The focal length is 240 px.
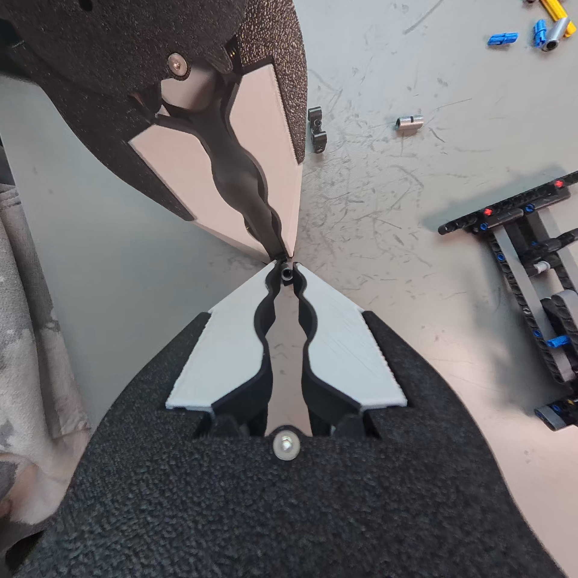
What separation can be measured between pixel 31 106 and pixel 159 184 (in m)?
0.162

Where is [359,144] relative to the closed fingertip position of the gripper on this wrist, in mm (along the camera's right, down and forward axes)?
(50, -88, 20)

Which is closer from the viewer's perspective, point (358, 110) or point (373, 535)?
point (373, 535)

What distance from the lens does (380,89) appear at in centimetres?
17.0

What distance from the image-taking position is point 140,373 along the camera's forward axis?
0.072m

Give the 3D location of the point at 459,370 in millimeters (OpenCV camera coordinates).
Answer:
(128, 61, 181)

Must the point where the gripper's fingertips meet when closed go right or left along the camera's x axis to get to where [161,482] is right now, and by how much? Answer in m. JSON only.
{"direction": "left", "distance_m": 0.024}

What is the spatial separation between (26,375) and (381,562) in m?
0.218

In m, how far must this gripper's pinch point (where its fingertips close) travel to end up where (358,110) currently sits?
0.124

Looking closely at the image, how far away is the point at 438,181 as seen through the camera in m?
0.174

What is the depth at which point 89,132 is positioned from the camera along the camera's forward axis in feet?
0.296

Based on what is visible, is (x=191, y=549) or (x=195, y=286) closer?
(x=191, y=549)

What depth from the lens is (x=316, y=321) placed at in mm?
92

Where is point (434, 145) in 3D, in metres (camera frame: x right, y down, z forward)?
(0.104, -0.102, 0.172)

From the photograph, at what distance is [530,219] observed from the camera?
0.165 metres

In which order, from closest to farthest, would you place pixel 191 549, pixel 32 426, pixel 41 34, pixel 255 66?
1. pixel 191 549
2. pixel 41 34
3. pixel 255 66
4. pixel 32 426

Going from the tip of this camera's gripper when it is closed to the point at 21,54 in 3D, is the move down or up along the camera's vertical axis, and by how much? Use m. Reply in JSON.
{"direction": "up", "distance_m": 0.057}

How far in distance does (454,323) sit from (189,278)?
0.199 meters

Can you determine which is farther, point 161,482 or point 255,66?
point 255,66

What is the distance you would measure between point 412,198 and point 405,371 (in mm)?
147

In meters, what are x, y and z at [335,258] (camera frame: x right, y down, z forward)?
(0.034, -0.022, 0.178)

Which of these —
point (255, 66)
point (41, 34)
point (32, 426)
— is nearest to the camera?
point (41, 34)

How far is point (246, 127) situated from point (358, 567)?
0.446 ft

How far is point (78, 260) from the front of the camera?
7.02 inches

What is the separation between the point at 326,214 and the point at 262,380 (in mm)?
138

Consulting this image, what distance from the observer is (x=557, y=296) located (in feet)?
0.462

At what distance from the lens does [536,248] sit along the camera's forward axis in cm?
15.1
